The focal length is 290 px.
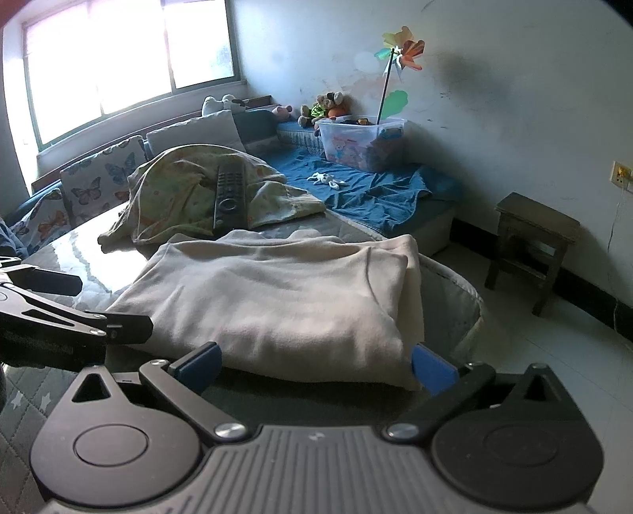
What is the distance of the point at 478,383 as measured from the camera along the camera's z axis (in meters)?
0.07

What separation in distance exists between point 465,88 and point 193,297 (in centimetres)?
139.5

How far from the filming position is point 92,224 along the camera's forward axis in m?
0.50

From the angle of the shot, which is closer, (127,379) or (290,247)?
(127,379)

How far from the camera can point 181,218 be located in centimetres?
36.8

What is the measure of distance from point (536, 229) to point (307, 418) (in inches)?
43.57

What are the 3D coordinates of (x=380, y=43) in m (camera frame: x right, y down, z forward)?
(0.348, -1.243, 1.197)

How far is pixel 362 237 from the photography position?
321 millimetres

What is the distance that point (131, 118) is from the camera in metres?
1.91

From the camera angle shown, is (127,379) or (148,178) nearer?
(127,379)

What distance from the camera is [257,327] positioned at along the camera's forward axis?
0.19 meters

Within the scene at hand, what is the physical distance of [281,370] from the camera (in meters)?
0.17

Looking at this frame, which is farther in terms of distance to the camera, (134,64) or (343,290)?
(134,64)

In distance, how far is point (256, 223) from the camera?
0.36m

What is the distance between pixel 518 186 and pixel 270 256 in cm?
126.4

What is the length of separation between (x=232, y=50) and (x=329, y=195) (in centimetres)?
235.8

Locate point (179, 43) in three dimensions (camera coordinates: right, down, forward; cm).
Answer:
(-130.1, -219.6, 191.4)

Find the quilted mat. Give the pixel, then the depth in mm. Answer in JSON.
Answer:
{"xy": [455, 292], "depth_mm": 234}
